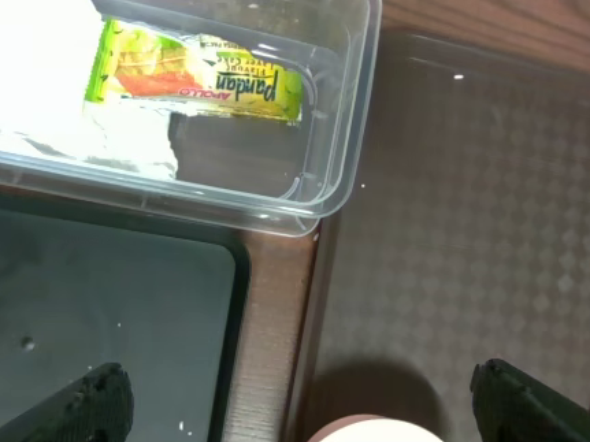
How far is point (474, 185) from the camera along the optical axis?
0.335 meters

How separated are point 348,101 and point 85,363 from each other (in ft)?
0.770

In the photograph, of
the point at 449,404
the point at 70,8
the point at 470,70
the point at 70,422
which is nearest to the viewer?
the point at 70,422

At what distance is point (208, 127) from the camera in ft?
1.033

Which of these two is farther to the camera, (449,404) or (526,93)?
(526,93)

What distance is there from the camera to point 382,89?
336 millimetres

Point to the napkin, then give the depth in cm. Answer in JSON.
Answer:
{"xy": [37, 63], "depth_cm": 27.5}

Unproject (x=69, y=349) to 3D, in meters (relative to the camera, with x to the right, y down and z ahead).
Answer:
(-0.149, 0.085, 0.291)

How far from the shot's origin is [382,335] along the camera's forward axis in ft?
1.029

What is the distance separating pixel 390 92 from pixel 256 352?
0.214 meters

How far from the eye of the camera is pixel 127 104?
28.3 centimetres

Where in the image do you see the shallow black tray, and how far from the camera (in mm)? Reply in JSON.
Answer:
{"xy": [37, 309], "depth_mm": 291}

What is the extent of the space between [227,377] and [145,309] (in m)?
0.072

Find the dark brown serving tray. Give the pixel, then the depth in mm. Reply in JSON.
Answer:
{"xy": [488, 227], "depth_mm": 332}

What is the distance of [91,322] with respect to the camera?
0.965ft

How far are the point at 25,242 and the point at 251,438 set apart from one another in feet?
0.656

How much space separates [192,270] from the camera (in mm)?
305

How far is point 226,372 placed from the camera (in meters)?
0.299

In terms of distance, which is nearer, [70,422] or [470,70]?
[70,422]

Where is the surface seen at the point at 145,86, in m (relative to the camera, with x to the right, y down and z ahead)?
(-0.095, -0.085, 0.284)

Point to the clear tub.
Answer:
(345, 144)
